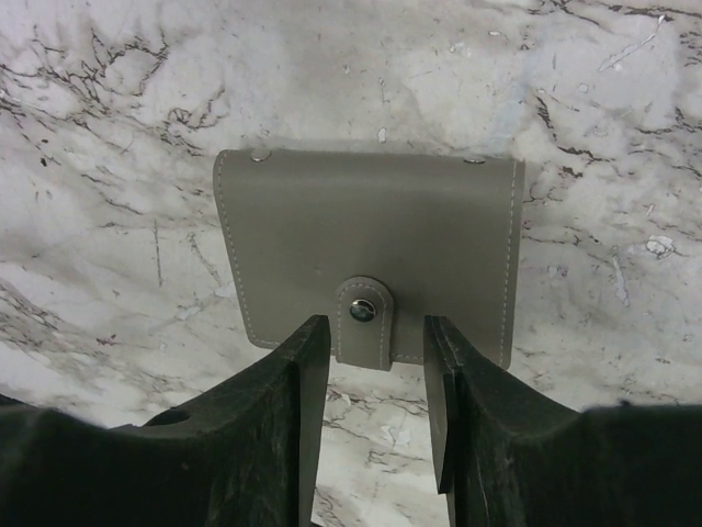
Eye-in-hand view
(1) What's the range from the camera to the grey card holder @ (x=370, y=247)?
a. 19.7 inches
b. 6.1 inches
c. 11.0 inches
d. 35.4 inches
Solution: b
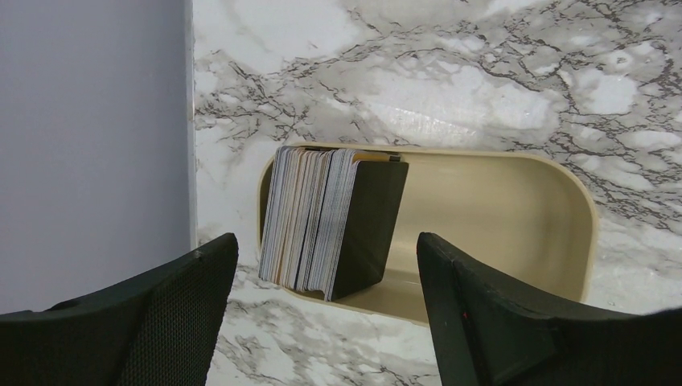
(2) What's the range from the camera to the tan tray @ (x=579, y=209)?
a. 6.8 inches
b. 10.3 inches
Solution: a
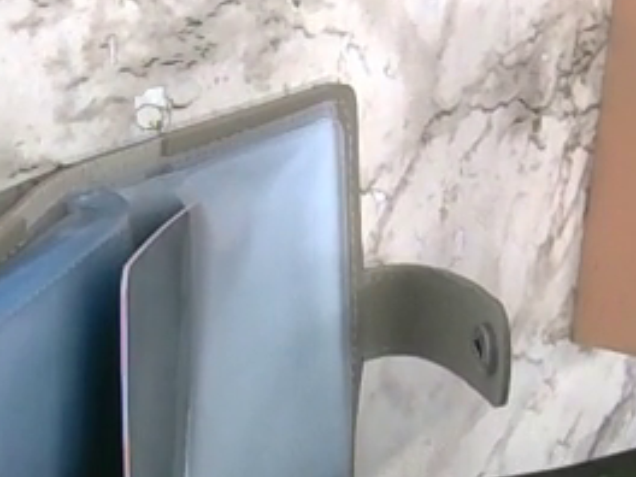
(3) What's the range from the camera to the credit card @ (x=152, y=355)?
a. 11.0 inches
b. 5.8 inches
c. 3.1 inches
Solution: b
